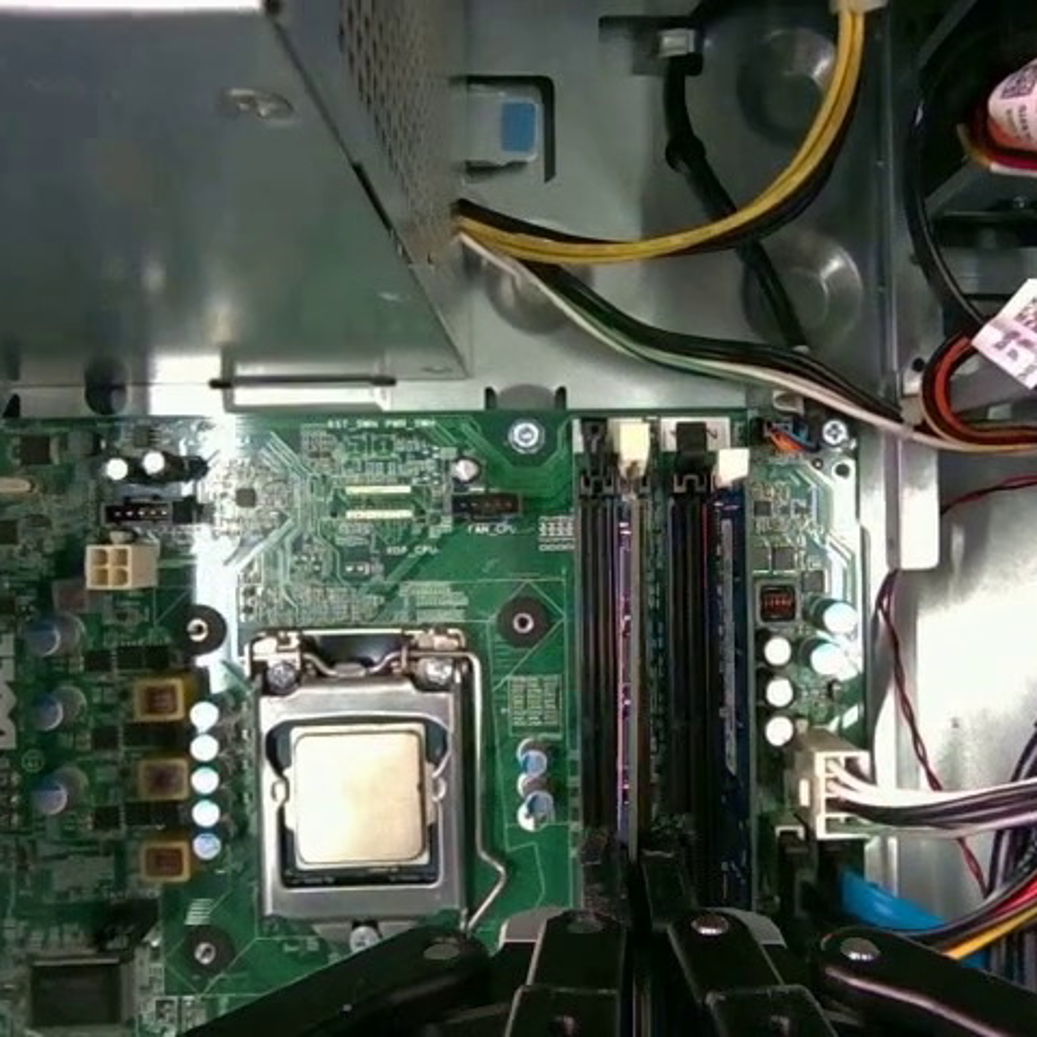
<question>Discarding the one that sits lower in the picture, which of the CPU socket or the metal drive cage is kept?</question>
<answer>the metal drive cage</answer>
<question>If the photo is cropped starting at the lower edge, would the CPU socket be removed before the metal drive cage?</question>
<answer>yes</answer>
